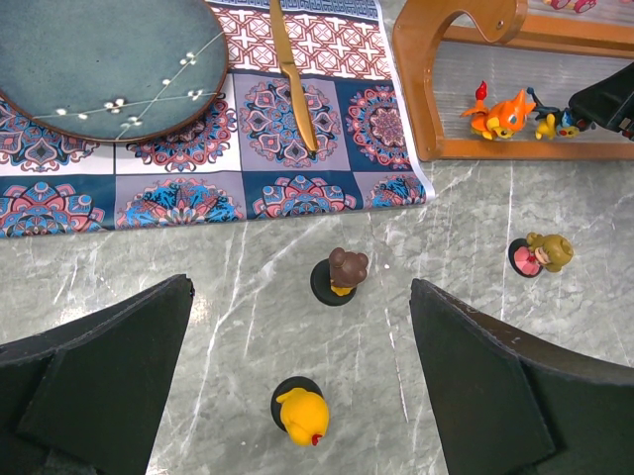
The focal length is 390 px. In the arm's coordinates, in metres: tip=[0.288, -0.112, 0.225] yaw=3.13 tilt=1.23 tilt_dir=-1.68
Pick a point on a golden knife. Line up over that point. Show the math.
Golden knife: pixel (280, 35)
Going straight down, the gripper lands at: (245, 336)
Offset right in the image ~ 0.014 m
Offset up in the image ~ 0.336 m
Image right, in the arm's axes = (cos(yaw), sin(yaw)) = (cos(3.13), sin(3.13)) = (-1.000, 0.012)
Image up, in the arm's axes = (-sin(yaw), cos(yaw)) = (-0.012, -1.000)
Move = offset right * image right + offset up * image up = 0.014 * (-1.000, 0.012) + 0.336 * (-0.012, -1.000) = (-0.018, -0.336) m
New position = tip + move = (0.288, -0.112) + (-0.018, -0.336) = (0.270, -0.448) m
Length of the move = sqrt((-0.018)**2 + (-0.336)**2) = 0.336 m
Lined up to begin with (within 0.02 m)? 0.336 >= 0.02, so no
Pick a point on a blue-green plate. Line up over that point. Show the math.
Blue-green plate: pixel (97, 69)
Going straight down, the gripper lands at: (245, 336)
Offset right in the image ~ -0.160 m
Offset up in the image ~ 0.242 m
Image right, in the arm's axes = (cos(yaw), sin(yaw)) = (cos(3.13), sin(3.13)) = (-1.000, 0.012)
Image up, in the arm's axes = (-sin(yaw), cos(yaw)) = (-0.012, -1.000)
Move = offset right * image right + offset up * image up = -0.160 * (-1.000, 0.012) + 0.242 * (-0.012, -1.000) = (0.157, -0.244) m
New position = tip + move = (0.288, -0.112) + (0.157, -0.244) = (0.445, -0.356) m
Length of the move = sqrt(0.157**2 + (-0.244)**2) = 0.290 m
Lined up to begin with (within 0.02 m)? 0.290 >= 0.02, so no
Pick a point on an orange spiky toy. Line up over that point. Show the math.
Orange spiky toy: pixel (500, 121)
Going straight down, the gripper lands at: (245, 336)
Offset right in the image ~ 0.240 m
Offset up in the image ~ 0.220 m
Image right, in the arm's axes = (cos(yaw), sin(yaw)) = (cos(3.13), sin(3.13)) = (-1.000, 0.012)
Image up, in the arm's axes = (-sin(yaw), cos(yaw)) = (-0.012, -1.000)
Move = offset right * image right + offset up * image up = 0.240 * (-1.000, 0.012) + 0.220 * (-0.012, -1.000) = (-0.243, -0.217) m
New position = tip + move = (0.288, -0.112) + (-0.243, -0.217) = (0.045, -0.329) m
Length of the move = sqrt((-0.243)**2 + (-0.217)**2) = 0.326 m
Lined up to begin with (within 0.02 m)? 0.326 >= 0.02, so no
